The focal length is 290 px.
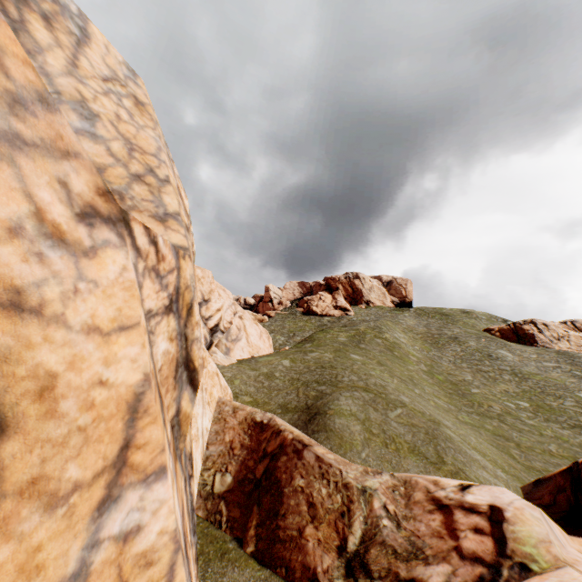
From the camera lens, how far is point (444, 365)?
1352 inches

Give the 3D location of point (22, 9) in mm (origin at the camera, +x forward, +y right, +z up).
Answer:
(5176, -4780, 5006)

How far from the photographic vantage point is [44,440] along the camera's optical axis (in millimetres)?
2854

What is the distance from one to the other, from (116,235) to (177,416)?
160 inches

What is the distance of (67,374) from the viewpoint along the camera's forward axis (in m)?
3.17

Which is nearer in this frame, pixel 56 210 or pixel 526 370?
pixel 56 210

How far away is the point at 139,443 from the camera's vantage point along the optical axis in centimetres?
405

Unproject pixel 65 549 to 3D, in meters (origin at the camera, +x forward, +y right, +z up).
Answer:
(2.94, -2.29, -2.62)

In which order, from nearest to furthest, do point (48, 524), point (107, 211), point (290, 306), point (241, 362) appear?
point (48, 524)
point (107, 211)
point (241, 362)
point (290, 306)

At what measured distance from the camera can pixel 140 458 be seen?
4.04 m

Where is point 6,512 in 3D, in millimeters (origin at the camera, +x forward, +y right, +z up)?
(2490, -2432, -1895)

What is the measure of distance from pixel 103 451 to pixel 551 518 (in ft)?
43.2

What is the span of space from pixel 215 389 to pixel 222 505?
230 inches

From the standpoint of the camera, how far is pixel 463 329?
59.6 metres

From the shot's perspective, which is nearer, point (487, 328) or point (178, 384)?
point (178, 384)

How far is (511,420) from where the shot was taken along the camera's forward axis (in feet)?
69.5

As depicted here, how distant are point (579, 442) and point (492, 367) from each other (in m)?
16.9

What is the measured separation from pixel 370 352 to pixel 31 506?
2951cm

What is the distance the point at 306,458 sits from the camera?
9773 millimetres

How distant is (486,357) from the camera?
125 ft

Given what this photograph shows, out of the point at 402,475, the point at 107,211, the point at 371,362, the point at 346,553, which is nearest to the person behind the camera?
the point at 107,211

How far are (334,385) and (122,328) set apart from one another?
16.2m

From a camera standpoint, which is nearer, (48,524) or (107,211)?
(48,524)
